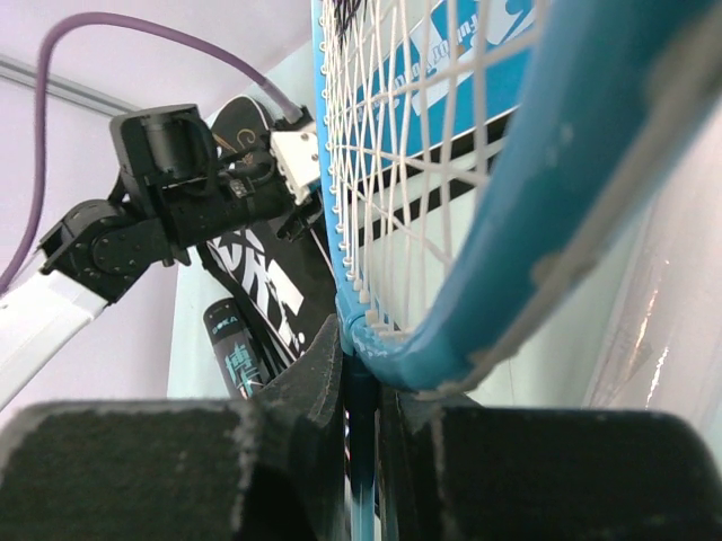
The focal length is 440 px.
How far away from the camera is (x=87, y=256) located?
0.338 metres

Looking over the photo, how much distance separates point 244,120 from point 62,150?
36.7 cm

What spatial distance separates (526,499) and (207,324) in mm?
616

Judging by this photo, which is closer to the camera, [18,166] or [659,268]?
[659,268]

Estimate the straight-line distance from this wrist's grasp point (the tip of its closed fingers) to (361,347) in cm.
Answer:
4.9

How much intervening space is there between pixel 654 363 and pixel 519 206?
0.250 meters

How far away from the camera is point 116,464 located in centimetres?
3.1

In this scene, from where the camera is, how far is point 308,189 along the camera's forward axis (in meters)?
0.395

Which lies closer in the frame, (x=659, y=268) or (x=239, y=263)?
(x=659, y=268)

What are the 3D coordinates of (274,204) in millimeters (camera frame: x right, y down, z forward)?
(-88, -67, 423)

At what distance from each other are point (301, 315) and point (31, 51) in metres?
0.670

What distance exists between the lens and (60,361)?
0.751 m

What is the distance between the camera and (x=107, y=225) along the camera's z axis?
34.3 centimetres

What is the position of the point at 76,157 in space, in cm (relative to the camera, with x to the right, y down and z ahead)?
(-53.5, -21.6, 80.4)

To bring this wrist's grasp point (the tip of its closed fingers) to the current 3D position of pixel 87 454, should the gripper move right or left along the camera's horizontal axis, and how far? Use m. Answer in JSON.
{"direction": "left", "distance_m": 0.019}

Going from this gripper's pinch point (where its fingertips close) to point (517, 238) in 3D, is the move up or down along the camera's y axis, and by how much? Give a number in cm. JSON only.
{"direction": "up", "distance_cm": 2.1}

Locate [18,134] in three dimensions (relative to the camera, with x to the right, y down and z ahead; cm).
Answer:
(-59.3, -23.8, 74.5)

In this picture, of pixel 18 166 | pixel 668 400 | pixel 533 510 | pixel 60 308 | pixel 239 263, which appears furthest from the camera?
pixel 18 166

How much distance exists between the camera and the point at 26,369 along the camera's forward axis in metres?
0.333

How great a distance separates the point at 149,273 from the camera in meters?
0.875

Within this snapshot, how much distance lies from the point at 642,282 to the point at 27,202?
894mm

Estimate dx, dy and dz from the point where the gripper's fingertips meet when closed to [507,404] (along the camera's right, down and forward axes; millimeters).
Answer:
(117, 90, 212)

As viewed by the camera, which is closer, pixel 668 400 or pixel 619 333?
pixel 668 400

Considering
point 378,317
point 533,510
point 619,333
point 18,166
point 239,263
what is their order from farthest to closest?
1. point 18,166
2. point 239,263
3. point 619,333
4. point 378,317
5. point 533,510

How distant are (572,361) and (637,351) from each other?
0.282ft

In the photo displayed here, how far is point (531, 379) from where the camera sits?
0.349 metres

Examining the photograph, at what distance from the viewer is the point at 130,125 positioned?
335mm
